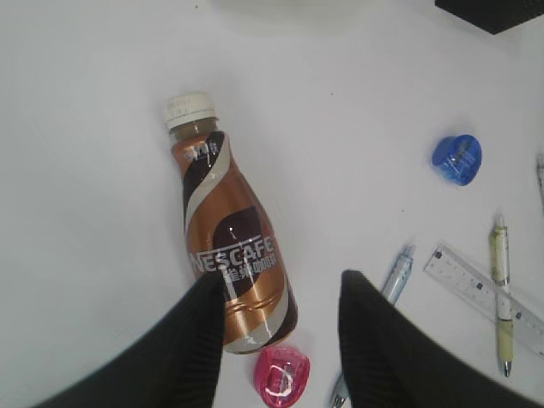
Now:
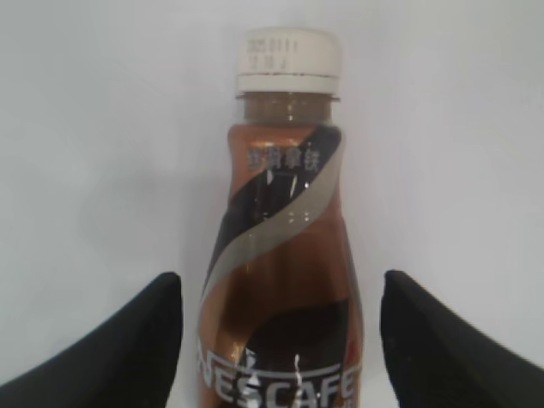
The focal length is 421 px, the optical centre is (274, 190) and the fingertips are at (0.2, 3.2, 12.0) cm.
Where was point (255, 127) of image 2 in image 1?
[182, 141]
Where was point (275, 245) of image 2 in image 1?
[209, 191]
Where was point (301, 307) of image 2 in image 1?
[231, 213]
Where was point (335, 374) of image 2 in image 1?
[259, 239]
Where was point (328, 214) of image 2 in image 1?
[231, 169]
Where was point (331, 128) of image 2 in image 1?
[218, 131]
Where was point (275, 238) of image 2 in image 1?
[209, 188]
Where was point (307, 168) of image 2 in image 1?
[213, 151]
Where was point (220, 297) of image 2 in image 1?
[193, 225]
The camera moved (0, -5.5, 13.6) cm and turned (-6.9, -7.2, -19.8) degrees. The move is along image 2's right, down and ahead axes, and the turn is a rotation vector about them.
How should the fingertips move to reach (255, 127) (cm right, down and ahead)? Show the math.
Match in image 1: (182, 141)
Lens distortion: small
With the camera's turn undone = (182, 141) rotated by (6.9, 7.2, 19.8) degrees = (264, 71)
Parallax in y = 71 - 127 = -56 px
Pixels from centre = 71 - 190 = -119 px
Depth = (focal length * move down - pixels from centre * move ahead) / parallax = (421 * (-5.5) - (-119) * 13.6) / (-56) = (-2315.5 - (-1618.4)) / (-56) = -697.1 / (-56) = 12.4 cm
Right of the camera = (x - centre x) * depth / focal length = (255 - 274) * 12.4 / 421 = -0.6 cm
Down from the camera = (y - centre y) * depth / focal length = (127 - 190) * 12.4 / 421 = -1.9 cm
Offset = (right, down, depth) - fingertips = (-0.6, -1.9, 12.4) - (0.2, 3.2, 12.0) = (-0.8, -5.1, 0.4) cm
If I closed now, would that point be between the fingertips? no
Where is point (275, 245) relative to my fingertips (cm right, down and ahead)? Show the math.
Match in image 1: (209, 191)
Lens distortion: small
With the camera's turn undone = (209, 191) rotated by (6.9, 7.2, 19.8) degrees = (273, 128)
Parallax in y = 128 - 245 = -117 px
Pixels from centre = 128 - 190 = -62 px
Depth = (focal length * move down - pixels from centre * move ahead) / parallax = (421 * (-5.5) - (-62) * 13.6) / (-117) = (-2315.5 - (-843.2)) / (-117) = -1472.3 / (-117) = 12.6 cm
Right of the camera = (x - centre x) * depth / focal length = (275 - 274) * 12.6 / 421 = 0.0 cm
Down from the camera = (y - centre y) * depth / focal length = (245 - 190) * 12.6 / 421 = 1.6 cm
Offset = (right, down, depth) - fingertips = (0.0, 1.6, 12.6) - (0.2, 3.2, 12.0) = (-0.2, -1.6, 0.6) cm
If I closed now, would that point be between the fingertips? maybe
